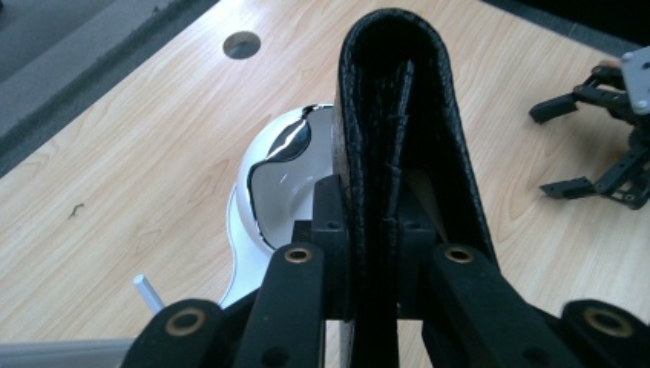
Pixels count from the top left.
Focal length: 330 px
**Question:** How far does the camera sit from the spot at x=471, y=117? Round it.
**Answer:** Roughly 0.38 m

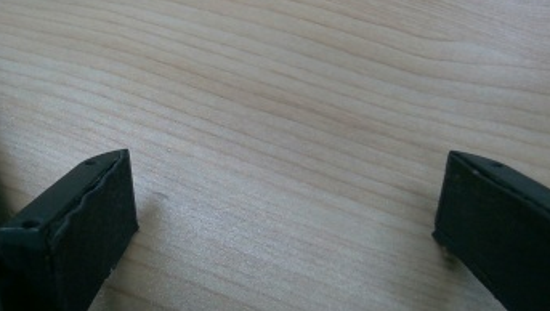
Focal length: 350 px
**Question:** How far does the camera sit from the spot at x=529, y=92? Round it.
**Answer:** Roughly 0.12 m

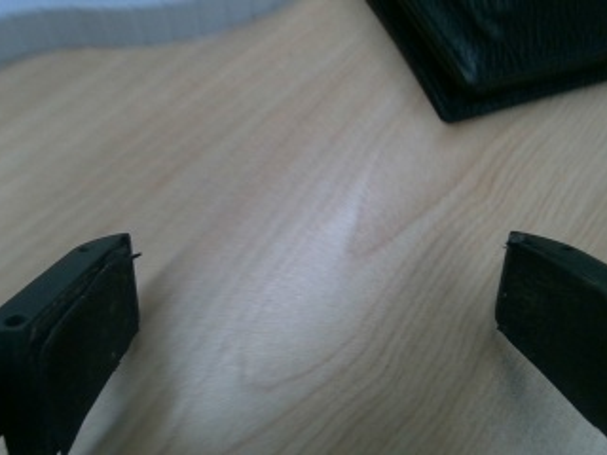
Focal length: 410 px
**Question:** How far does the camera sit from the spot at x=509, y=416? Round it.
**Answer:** Roughly 0.10 m

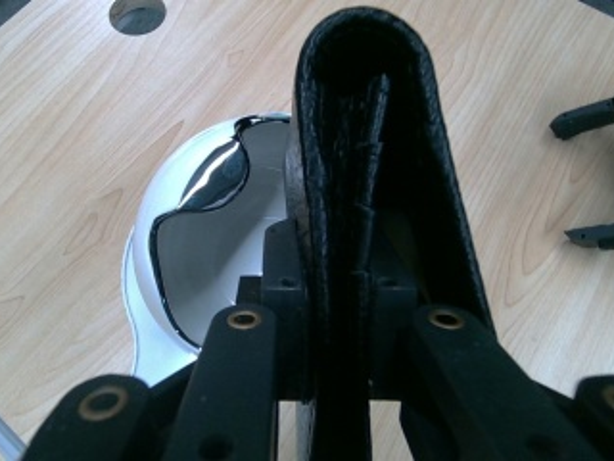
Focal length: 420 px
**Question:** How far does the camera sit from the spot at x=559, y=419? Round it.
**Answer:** Roughly 0.05 m

